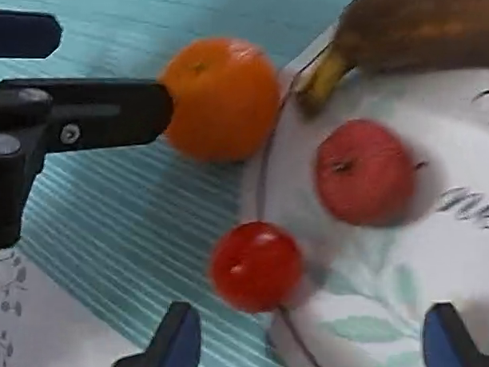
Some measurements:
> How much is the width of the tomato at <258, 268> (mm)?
approximately 26 millimetres
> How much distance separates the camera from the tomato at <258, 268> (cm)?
approximately 13.7 centimetres
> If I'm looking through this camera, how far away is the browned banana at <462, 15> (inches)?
approximately 6.0 inches
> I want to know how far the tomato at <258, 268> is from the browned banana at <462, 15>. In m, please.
approximately 0.105 metres
